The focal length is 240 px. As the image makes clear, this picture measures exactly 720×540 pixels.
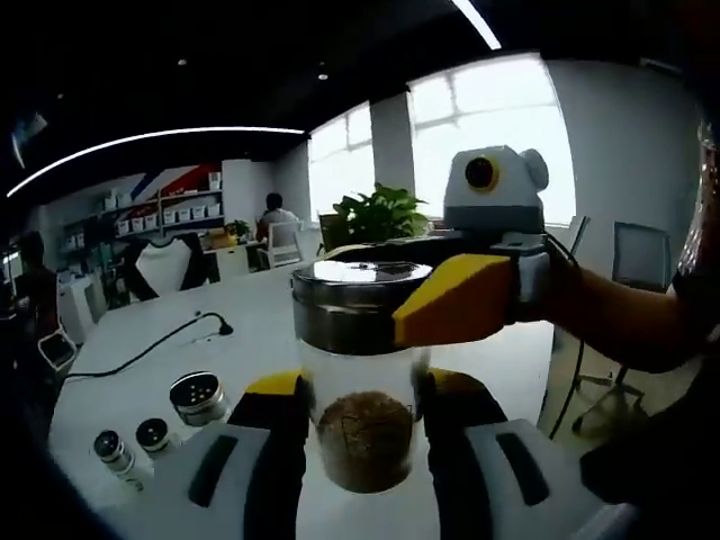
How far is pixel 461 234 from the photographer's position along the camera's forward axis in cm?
15.6

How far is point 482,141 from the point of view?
6.411 feet

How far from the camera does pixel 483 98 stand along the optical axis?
1.774 meters

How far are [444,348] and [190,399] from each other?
1.331 ft

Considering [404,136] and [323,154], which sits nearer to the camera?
[404,136]

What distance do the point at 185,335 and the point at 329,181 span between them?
377.3 cm

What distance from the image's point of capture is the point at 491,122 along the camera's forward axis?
71.37 inches

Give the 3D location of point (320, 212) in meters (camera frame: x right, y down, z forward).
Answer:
(-0.861, -1.011, 4.156)

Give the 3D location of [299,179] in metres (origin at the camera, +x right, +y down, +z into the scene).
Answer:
(-1.375, -1.794, 4.435)

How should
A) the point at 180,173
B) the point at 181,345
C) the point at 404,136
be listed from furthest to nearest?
1. the point at 180,173
2. the point at 404,136
3. the point at 181,345

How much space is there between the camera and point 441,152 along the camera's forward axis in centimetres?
232.8

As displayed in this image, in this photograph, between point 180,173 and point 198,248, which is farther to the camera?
point 180,173

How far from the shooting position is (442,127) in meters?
2.224

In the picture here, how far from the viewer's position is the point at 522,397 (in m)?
0.244

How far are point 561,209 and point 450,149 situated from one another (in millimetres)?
1337

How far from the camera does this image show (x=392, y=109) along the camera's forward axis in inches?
100.91

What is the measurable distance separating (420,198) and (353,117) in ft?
5.837

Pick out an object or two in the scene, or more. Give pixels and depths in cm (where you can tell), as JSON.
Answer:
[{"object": "seasoning bottle", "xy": [360, 446], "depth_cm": 7.9}, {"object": "round metal lid", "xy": [194, 396], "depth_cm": 13.3}, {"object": "potted plant", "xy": [376, 214], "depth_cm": 89.5}, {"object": "black cable", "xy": [147, 349]}, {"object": "white table", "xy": [123, 388]}, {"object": "steel cap", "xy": [338, 309], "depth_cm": 6.9}]
